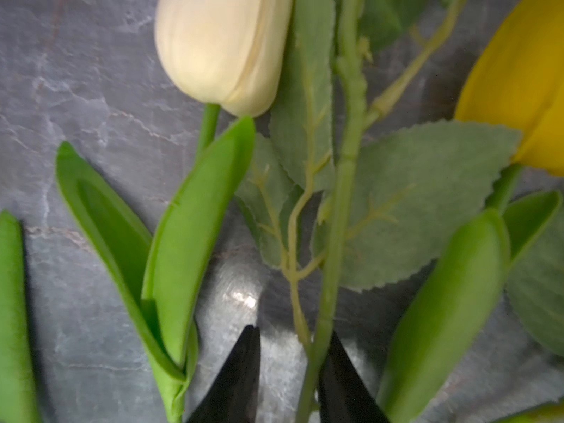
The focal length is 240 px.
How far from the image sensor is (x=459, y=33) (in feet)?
0.236

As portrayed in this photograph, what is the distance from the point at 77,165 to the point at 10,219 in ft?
0.153

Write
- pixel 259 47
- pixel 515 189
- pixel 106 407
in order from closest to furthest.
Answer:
pixel 259 47
pixel 515 189
pixel 106 407

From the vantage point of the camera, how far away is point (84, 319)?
0.117m

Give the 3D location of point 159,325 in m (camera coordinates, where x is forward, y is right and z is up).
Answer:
(0.089, -0.045, -0.039)

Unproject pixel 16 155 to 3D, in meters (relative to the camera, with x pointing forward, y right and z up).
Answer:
(0.106, -0.117, 0.023)

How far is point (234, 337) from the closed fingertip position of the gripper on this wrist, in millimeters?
25

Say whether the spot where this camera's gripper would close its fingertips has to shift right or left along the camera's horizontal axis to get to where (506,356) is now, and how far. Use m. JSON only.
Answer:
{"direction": "right", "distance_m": 0.081}

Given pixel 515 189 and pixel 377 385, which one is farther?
pixel 377 385

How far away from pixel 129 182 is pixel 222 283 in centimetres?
5.5

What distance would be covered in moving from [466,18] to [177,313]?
13.1cm

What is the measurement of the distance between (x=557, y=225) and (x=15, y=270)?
8.53 inches

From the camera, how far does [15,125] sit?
0.339 feet

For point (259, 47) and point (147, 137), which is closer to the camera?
point (259, 47)

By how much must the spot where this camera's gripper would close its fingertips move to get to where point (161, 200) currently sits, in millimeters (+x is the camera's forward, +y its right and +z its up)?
(2, -52, 53)

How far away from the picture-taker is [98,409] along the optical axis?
4.96 inches

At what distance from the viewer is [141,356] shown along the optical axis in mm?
115

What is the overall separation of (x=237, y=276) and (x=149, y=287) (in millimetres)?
32

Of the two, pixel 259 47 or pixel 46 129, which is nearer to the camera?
pixel 259 47

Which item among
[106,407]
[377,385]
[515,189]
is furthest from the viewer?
[106,407]

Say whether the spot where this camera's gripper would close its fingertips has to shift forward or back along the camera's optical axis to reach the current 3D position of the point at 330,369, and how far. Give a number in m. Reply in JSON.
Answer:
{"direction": "back", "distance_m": 0.025}

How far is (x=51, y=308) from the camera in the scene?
0.389ft

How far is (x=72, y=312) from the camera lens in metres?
0.117

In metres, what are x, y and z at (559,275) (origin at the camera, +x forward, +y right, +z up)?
(0.079, 0.094, -0.020)

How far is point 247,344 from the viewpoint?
8.2 centimetres

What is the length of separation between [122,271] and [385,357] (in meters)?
0.107

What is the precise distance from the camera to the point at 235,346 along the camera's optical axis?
8.2 cm
